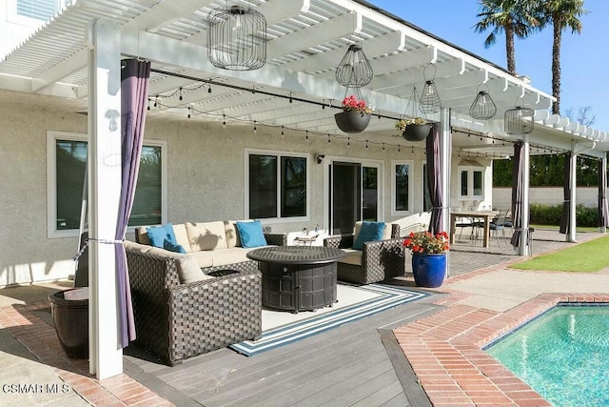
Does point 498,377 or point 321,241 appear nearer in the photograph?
point 498,377

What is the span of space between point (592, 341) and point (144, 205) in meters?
7.26

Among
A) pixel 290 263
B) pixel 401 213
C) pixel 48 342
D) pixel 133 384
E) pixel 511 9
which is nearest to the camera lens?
pixel 133 384

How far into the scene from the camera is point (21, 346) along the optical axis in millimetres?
4277

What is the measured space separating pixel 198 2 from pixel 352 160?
28.9 ft

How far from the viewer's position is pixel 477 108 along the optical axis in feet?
25.7

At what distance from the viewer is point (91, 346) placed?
363 centimetres

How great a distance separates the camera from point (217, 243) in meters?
7.56

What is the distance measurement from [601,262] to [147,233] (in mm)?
9727

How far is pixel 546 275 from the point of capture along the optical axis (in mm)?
8039

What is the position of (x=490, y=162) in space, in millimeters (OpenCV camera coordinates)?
(7647, -1682, 17578)

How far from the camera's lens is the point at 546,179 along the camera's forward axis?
20500 millimetres

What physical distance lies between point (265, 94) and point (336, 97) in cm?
102

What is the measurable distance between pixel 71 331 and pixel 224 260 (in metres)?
3.02

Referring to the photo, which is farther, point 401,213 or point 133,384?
point 401,213

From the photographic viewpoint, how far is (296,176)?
419 inches

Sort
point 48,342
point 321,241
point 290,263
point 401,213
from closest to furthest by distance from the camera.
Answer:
point 48,342 → point 290,263 → point 321,241 → point 401,213

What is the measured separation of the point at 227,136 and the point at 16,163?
3873mm

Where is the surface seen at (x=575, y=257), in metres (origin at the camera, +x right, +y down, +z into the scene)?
(6.55, 1.31, 10.35)

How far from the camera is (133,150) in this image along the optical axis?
376 centimetres

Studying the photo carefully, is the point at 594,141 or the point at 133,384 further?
the point at 594,141

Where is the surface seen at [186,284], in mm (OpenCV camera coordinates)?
(-1109, 757, 4004)

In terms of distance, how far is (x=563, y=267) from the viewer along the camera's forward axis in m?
8.98
